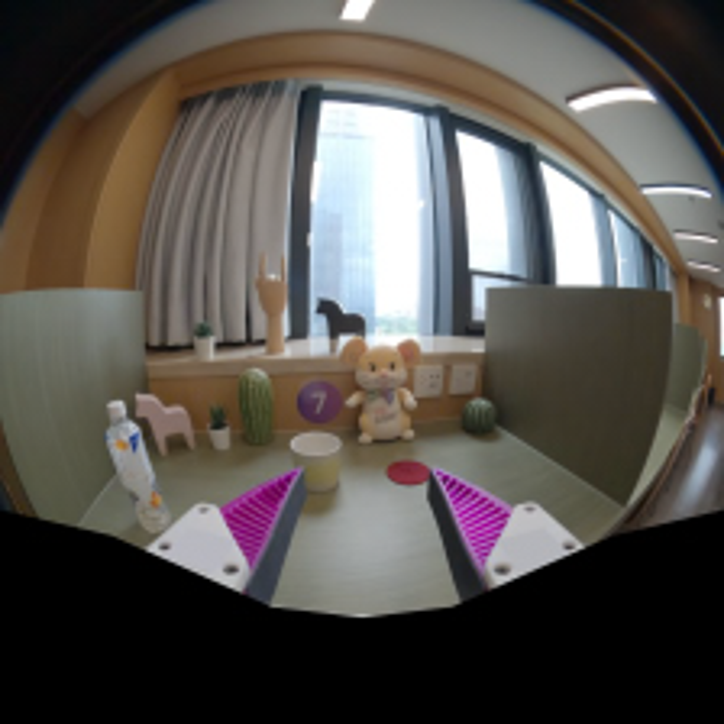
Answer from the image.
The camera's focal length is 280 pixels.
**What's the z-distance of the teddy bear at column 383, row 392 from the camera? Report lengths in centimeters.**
about 67.1 centimeters

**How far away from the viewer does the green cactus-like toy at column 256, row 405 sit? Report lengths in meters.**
about 0.612 meters

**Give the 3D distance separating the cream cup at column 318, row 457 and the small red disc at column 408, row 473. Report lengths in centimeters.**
about 19.8 centimeters

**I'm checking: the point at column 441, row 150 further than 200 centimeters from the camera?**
no

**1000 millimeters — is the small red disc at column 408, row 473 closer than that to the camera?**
yes

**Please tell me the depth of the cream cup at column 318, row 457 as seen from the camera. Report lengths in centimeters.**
about 45.3 centimeters

